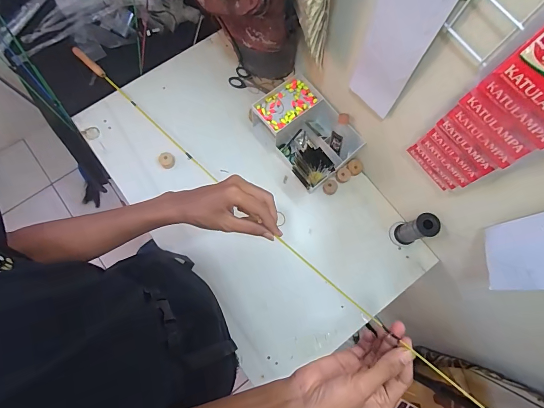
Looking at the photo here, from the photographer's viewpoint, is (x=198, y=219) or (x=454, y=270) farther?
(x=454, y=270)

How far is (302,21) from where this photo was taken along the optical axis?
55.5 centimetres

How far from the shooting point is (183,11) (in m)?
0.854

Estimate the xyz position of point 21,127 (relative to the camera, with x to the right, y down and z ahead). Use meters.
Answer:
(-1.042, -0.319, 1.367)

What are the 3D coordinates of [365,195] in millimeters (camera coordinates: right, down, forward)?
(222, -21, 778)

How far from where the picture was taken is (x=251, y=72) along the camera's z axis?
2.423ft

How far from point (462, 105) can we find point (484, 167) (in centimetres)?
10.1

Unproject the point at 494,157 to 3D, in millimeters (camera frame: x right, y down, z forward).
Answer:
(289, -61, 428)

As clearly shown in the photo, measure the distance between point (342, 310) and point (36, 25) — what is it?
1016mm

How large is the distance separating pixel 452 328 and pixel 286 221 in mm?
640

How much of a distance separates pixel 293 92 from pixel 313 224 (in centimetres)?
30.7

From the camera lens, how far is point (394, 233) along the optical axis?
0.770 meters

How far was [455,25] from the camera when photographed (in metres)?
0.402

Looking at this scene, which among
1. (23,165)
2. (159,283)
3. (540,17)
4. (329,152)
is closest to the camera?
(540,17)

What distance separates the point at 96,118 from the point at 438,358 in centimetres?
122.4

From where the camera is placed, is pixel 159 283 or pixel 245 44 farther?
pixel 245 44

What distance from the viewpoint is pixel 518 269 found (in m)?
0.461

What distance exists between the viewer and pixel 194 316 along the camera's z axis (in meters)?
0.529

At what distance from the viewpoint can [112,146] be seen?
810 mm

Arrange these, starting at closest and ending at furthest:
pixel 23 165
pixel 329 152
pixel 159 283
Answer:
pixel 159 283 → pixel 329 152 → pixel 23 165

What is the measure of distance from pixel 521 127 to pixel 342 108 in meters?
0.390

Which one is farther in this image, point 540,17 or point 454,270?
point 454,270

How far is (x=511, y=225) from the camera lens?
1.574ft
